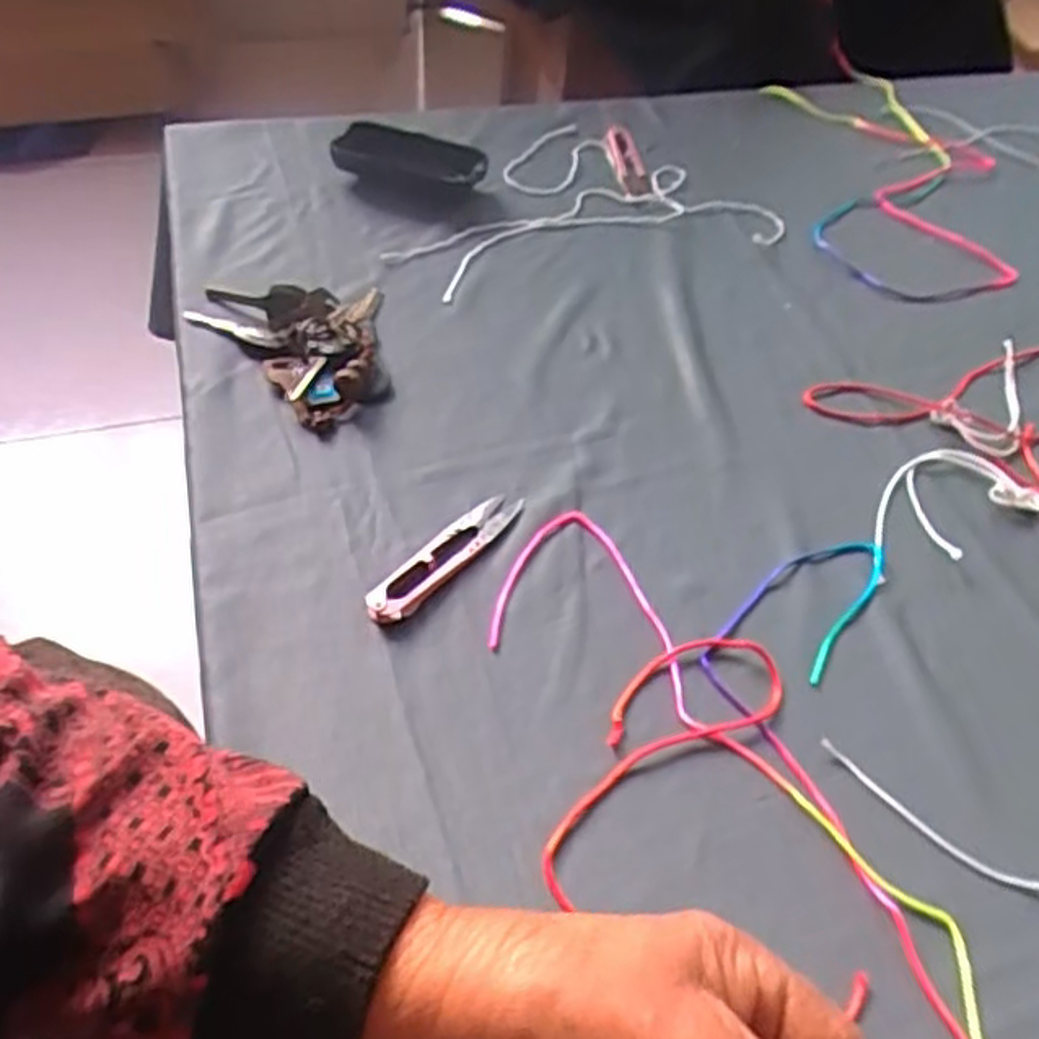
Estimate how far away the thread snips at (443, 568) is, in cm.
47.4
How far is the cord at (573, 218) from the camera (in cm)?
71.8
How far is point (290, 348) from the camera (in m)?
0.568
